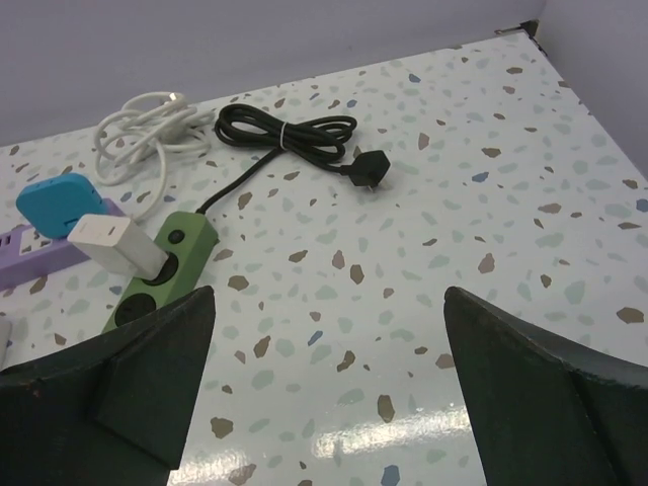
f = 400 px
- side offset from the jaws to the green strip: left by 6.0 inches
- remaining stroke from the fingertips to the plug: 8.9 inches
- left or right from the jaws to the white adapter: left
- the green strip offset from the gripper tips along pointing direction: 5.3 inches
